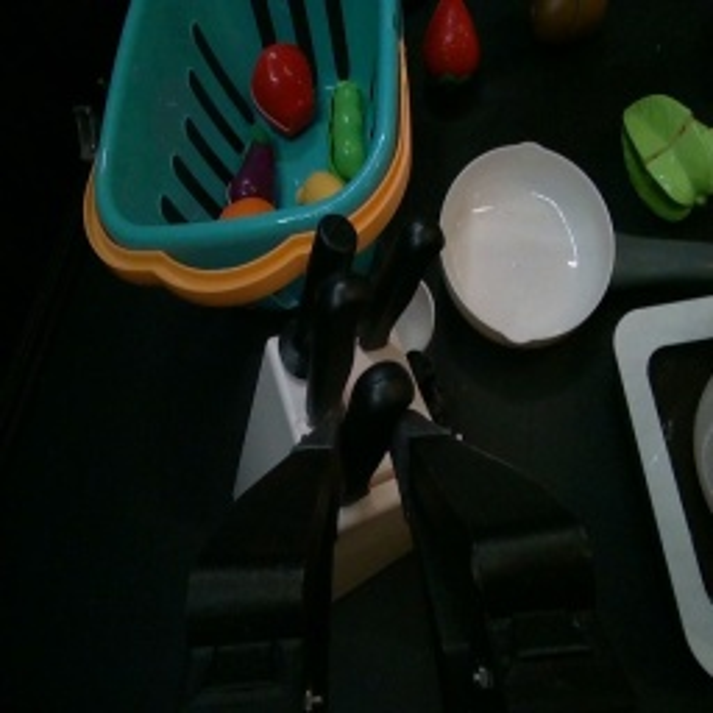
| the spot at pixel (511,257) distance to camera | 29.1cm |
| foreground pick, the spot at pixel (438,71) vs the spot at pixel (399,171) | the spot at pixel (399,171) |
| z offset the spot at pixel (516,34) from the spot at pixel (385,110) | 14.8cm |
